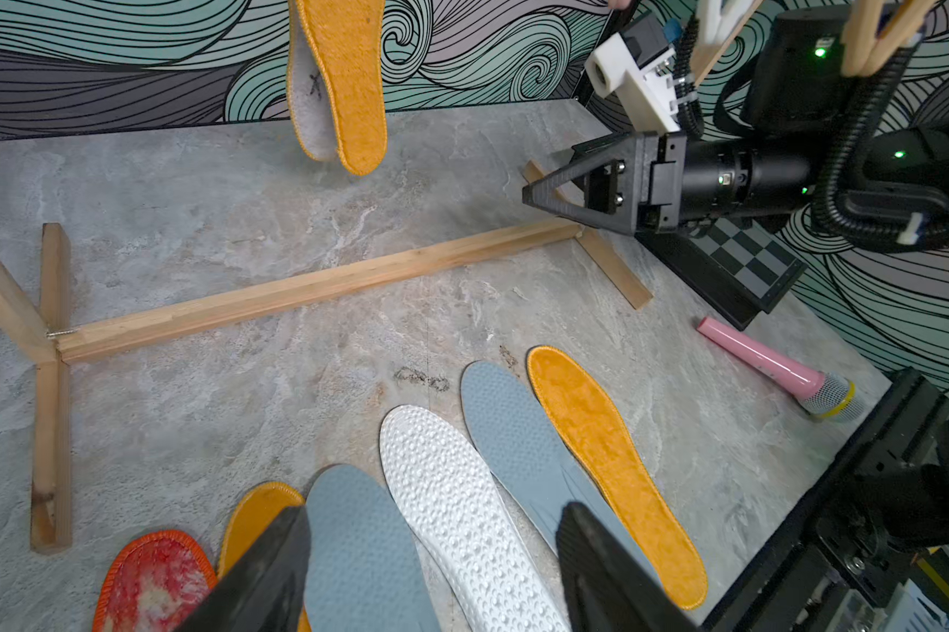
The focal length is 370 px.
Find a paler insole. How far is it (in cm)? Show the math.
Location: (436, 472)
Opposite edges: (426, 547), (504, 508)
Span in the image = sqrt((504 - 426)^2 + (547 - 508)^2) = 87 px
Real span: about 7.2 cm
Depth = focal length * real span / span in the image = 370 * 7.2 / 87 = 30.6 cm
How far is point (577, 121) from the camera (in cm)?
76.2
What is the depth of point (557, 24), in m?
0.715
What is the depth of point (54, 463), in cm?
24.4
